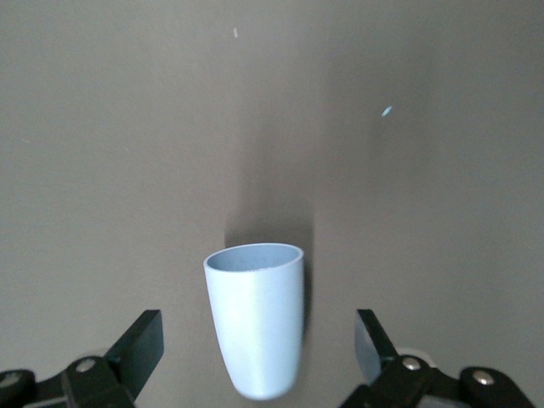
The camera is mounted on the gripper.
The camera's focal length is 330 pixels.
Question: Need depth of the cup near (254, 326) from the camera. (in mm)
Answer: 238mm

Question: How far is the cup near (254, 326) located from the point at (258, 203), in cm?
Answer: 10.8cm

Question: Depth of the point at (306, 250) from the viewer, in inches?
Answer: 11.8in

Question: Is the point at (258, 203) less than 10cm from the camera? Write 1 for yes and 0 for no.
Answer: 0

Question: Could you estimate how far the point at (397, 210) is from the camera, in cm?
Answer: 30.3cm

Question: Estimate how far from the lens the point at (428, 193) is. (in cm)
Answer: 30.5cm

